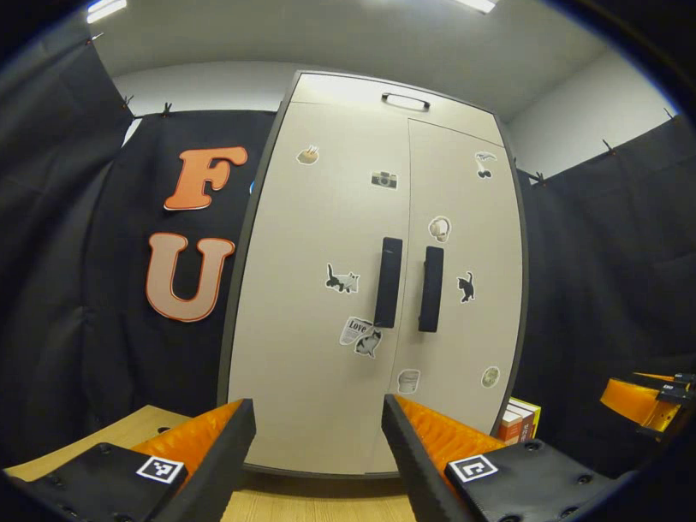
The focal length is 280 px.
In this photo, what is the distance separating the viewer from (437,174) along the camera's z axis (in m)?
0.487

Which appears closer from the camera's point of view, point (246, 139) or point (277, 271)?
point (277, 271)

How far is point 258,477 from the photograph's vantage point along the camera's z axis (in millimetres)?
425

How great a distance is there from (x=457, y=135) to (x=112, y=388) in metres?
1.396

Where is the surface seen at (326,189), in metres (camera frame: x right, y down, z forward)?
(-0.034, -0.139, 0.452)

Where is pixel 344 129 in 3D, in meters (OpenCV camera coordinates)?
(0.000, -0.300, 0.494)

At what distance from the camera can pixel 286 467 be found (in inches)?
13.81

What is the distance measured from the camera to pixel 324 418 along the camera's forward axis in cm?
37.3

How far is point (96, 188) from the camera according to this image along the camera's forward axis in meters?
0.645

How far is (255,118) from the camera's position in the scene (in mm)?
1018

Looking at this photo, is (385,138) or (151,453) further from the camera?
(385,138)

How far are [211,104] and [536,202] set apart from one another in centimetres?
170.0

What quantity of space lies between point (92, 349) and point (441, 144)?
1.246m

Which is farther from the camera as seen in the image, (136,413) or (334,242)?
(136,413)

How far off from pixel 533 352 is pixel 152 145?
6.340ft

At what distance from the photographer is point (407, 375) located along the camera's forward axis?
0.402 metres

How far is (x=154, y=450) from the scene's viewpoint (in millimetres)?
61
